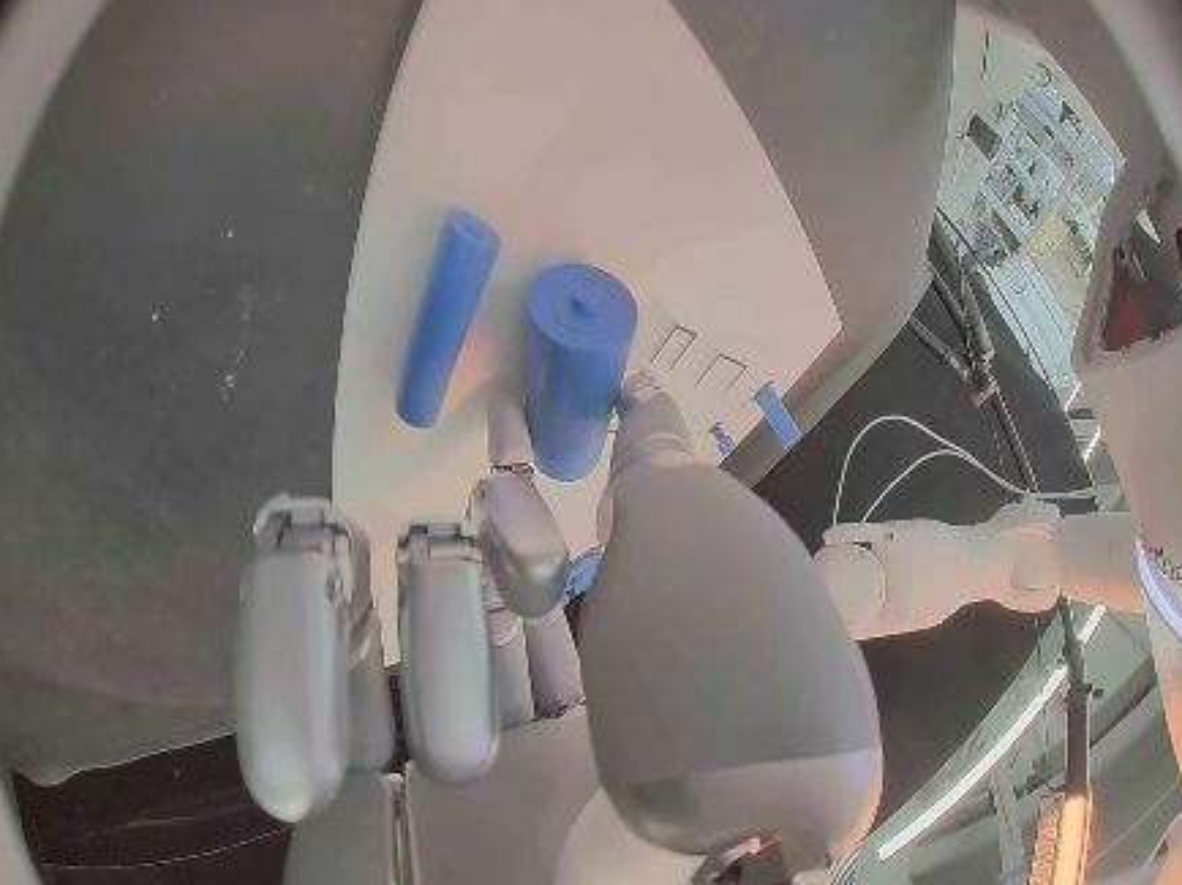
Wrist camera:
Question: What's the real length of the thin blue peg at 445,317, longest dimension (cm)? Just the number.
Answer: 5.0

